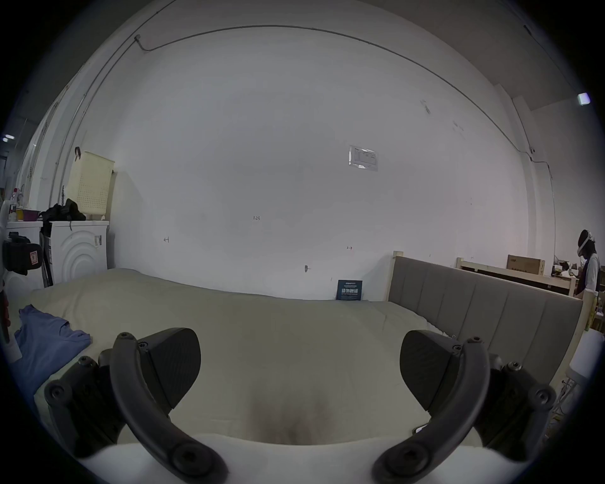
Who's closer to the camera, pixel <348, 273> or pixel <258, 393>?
pixel <258, 393>
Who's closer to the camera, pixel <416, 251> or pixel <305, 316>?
pixel <305, 316>
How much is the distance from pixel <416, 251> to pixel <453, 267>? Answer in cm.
57.0 centimetres
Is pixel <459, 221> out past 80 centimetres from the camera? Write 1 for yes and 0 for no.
1
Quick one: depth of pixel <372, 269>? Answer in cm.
118.7 centimetres
